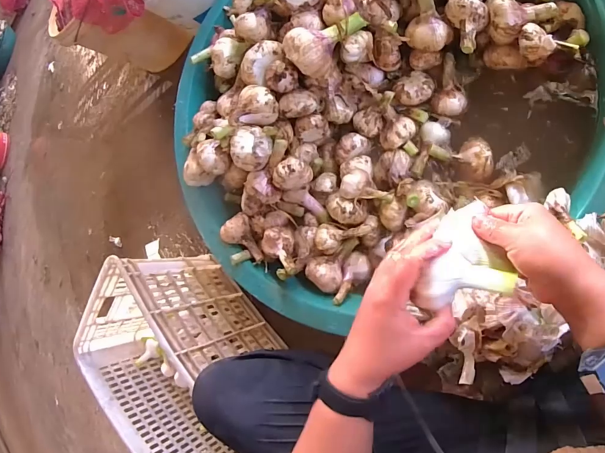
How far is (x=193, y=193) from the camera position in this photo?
0.614 meters

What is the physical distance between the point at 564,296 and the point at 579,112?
31.3 cm

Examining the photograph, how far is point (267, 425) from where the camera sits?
1.324 feet

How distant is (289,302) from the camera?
0.532 m

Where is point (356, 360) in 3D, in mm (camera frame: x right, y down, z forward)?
(41, 112, 297)

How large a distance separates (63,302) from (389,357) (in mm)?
1576

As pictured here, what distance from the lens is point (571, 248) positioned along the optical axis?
9.31 inches

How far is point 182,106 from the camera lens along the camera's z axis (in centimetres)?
65.2

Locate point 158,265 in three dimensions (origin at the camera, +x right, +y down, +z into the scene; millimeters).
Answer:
(-287, 78, 699)

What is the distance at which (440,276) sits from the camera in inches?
11.22

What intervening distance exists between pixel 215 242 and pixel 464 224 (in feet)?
1.354

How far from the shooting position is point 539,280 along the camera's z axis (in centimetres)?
25.3

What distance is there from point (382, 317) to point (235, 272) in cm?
33.6

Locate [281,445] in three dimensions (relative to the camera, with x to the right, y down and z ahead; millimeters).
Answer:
(-40, 265, 402)

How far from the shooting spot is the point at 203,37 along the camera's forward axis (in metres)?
0.647

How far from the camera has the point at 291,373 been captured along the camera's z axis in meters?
0.441
